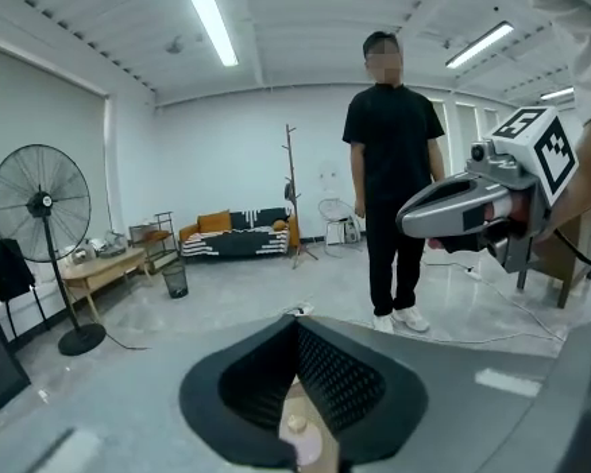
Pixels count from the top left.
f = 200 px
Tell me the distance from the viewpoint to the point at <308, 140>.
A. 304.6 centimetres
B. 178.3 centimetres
A.
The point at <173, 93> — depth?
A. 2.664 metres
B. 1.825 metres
A.
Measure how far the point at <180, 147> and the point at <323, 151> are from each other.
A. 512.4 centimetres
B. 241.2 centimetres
B.
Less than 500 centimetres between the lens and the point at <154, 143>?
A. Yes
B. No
A.
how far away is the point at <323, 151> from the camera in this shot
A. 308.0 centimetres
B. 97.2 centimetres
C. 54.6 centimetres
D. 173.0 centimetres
A.
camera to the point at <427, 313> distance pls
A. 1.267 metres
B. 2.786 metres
A.
